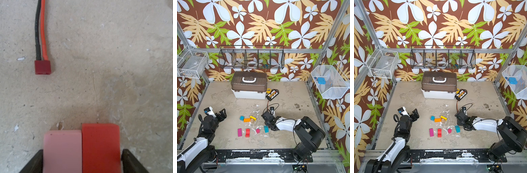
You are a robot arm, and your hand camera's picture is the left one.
### Give the depth of the pink bar near <62, 157> relative to the camera. Report lengths in centimeters.
approximately 8.6 centimeters

### Give the depth of the red bar near <100, 154> relative to the camera. Report lengths in centimeters.
approximately 8.8 centimeters

### Give the depth of the dark red plug near <42, 67> relative to the camera. Report lengths in centimeters.
approximately 10.1 centimeters

### Which direction, up or down in its own view, must the hand go to point right at the dark red plug near <42, 67>?
up

